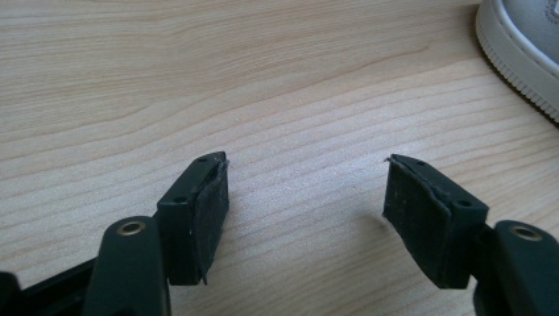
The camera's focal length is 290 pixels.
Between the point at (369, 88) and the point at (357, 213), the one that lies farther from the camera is the point at (369, 88).
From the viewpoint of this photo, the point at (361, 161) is 12.3 centimeters away.
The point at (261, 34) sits 16.2 centimeters from the camera.
